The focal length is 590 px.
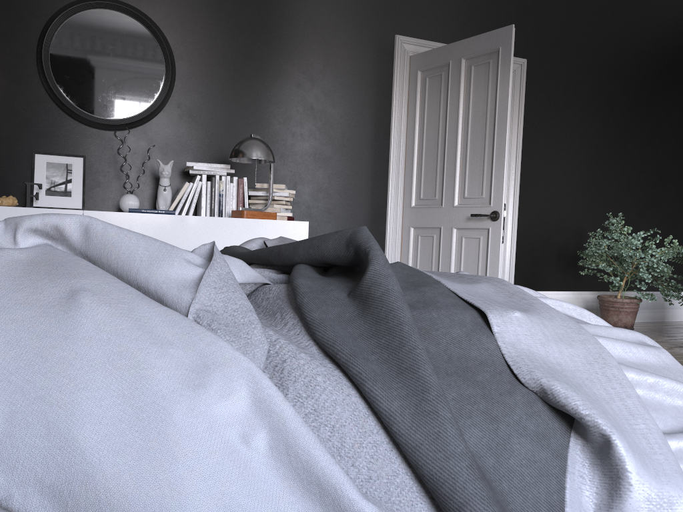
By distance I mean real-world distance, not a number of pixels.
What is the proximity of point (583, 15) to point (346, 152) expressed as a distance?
9.59 feet

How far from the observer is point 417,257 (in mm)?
5087

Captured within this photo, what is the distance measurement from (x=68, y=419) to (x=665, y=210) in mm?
6947

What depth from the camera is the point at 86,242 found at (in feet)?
3.49

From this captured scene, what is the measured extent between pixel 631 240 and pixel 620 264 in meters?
0.79

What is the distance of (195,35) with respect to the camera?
4455mm

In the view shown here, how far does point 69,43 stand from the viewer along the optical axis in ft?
13.5

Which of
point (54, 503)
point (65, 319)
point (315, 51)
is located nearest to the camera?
point (54, 503)

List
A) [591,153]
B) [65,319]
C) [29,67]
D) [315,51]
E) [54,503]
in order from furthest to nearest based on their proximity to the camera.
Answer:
[591,153] → [315,51] → [29,67] → [65,319] → [54,503]

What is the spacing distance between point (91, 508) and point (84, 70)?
4.15 metres

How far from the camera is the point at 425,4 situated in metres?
5.17

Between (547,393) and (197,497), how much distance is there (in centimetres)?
53

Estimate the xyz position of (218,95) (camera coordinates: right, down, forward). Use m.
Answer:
(-0.95, -1.32, 4.55)

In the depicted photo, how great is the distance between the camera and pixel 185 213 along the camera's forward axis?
13.7 feet

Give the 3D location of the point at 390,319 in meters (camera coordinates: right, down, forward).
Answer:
(0.08, 0.08, 0.93)

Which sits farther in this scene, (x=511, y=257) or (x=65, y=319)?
(x=511, y=257)

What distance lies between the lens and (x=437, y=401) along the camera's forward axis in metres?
0.81

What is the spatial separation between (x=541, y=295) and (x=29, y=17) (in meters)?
4.09

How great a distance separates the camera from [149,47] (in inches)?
170

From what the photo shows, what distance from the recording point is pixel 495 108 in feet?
14.6

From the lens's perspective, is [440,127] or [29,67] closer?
[29,67]

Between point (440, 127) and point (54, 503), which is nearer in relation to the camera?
point (54, 503)

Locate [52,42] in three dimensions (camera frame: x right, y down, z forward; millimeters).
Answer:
(-1992, -1554, 4073)
